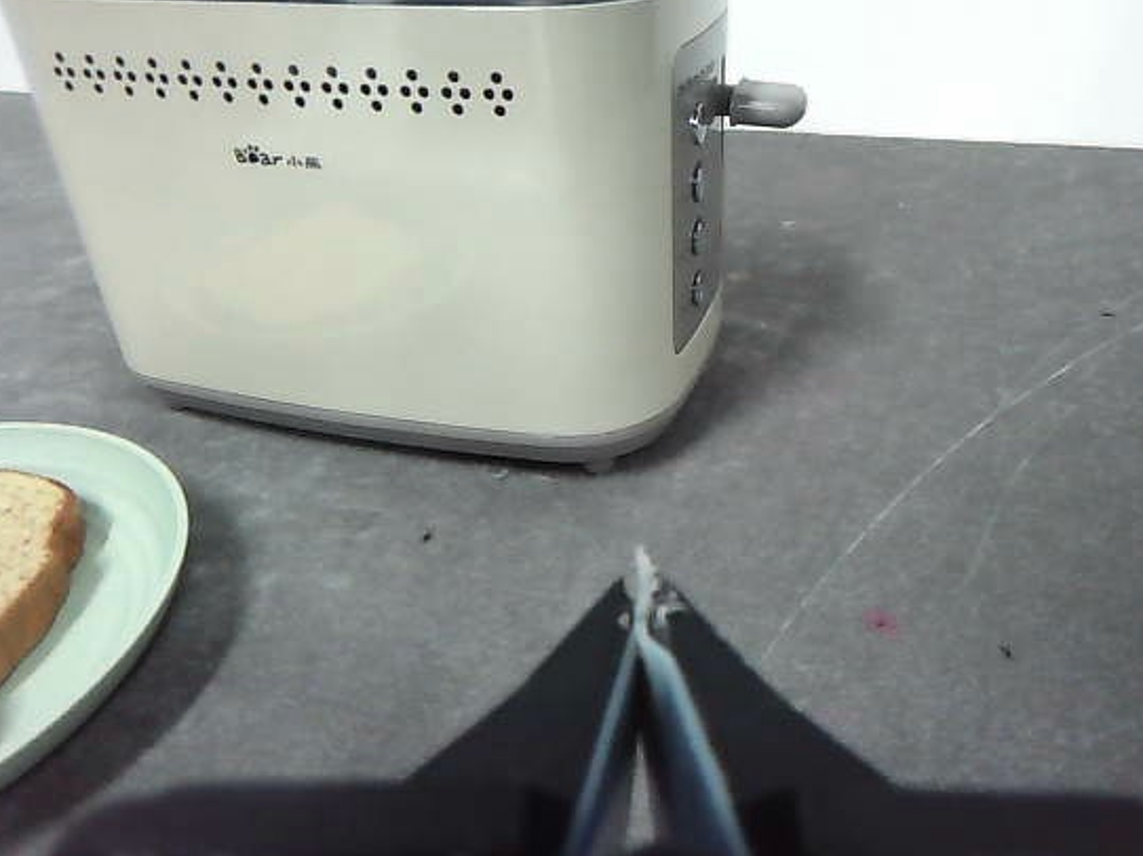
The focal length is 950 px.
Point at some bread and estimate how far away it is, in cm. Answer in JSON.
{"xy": [20, 521], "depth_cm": 31.4}
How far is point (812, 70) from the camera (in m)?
0.71
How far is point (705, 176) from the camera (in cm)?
35.4
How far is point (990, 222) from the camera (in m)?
0.58
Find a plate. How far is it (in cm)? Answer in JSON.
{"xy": [131, 496], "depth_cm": 33.3}
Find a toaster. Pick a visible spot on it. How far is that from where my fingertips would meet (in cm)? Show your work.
Where the fingertips would meet: at (642, 602), depth ≈ 13.4 cm
Toaster: at (395, 180), depth ≈ 30.4 cm
Ahead = object depth - fingertip depth = 30.4 - 13.4 = 17.0 cm
Right of the fingertips ≈ -7.9 cm
Down from the fingertips ≈ -10.2 cm
Straight-line distance = sqrt(ahead^2 + right^2 + down^2) = sqrt(17.0^2 + (-7.9)^2 + (-10.2)^2) = 21.3 cm
